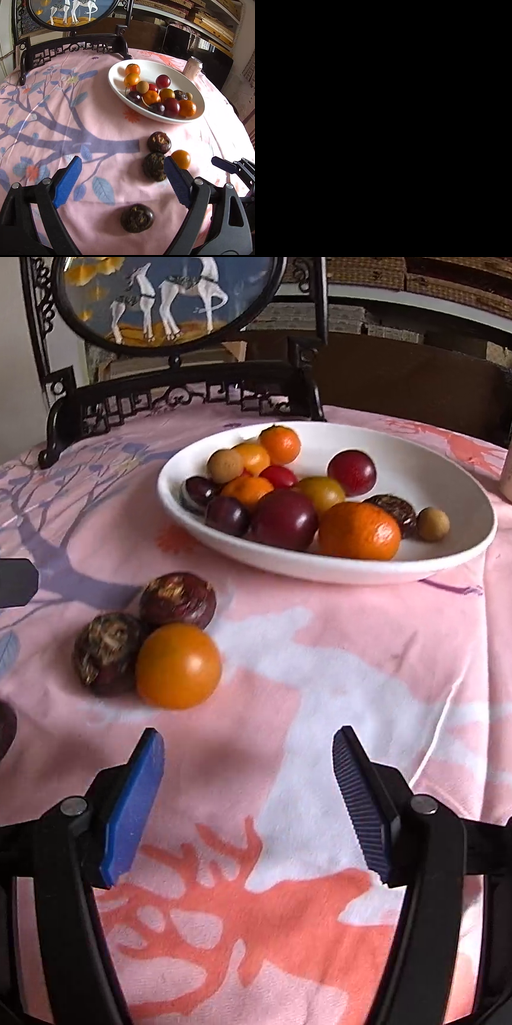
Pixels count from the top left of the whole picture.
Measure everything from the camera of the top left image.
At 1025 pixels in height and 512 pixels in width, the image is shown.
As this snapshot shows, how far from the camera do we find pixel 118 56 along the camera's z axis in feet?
1.332

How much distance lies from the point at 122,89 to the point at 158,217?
0.256m

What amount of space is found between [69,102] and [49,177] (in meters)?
0.148

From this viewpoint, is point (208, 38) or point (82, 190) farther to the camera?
point (208, 38)

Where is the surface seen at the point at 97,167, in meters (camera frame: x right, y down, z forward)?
(-0.043, 0.056, 0.161)

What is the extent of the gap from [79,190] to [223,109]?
0.471 meters

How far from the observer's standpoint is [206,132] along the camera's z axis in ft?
0.802

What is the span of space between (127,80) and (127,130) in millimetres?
117

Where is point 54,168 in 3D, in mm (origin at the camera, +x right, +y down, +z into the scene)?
(-104, 60, 143)

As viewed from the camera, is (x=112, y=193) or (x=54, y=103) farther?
(x=54, y=103)

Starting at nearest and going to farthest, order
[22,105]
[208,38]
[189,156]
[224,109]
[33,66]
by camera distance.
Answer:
[189,156] → [22,105] → [33,66] → [224,109] → [208,38]

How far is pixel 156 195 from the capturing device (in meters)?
0.151

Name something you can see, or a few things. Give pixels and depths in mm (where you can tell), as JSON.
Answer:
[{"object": "pink flower-printed tablecloth", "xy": [44, 117], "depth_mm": 189}, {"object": "shallow white oval plate", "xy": [116, 86]}]

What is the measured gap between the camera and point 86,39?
306 mm

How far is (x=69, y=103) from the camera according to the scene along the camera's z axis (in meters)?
0.220

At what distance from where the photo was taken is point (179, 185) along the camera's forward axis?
0.081m

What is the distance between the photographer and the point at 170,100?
21.3 cm

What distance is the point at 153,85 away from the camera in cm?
24.9
